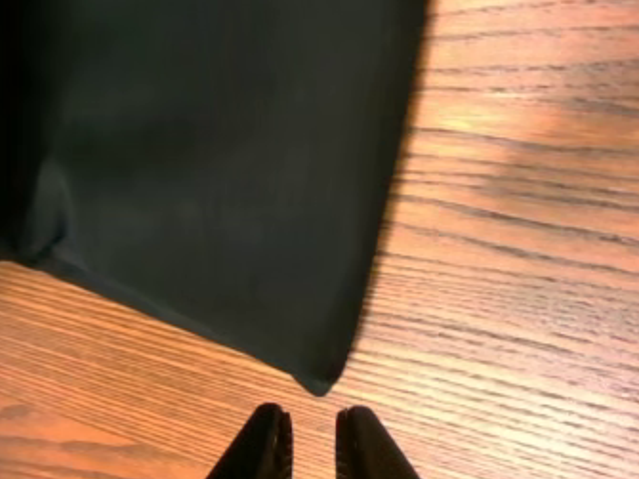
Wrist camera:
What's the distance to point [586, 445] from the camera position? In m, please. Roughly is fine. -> approximately 0.19 meters
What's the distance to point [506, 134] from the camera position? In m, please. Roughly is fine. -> approximately 0.17 meters
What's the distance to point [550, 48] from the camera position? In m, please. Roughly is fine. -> approximately 0.16 meters
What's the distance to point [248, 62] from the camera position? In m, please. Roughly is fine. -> approximately 0.19 meters
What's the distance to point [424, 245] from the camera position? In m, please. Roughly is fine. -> approximately 0.19 meters
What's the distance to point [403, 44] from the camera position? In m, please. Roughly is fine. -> approximately 0.17 meters
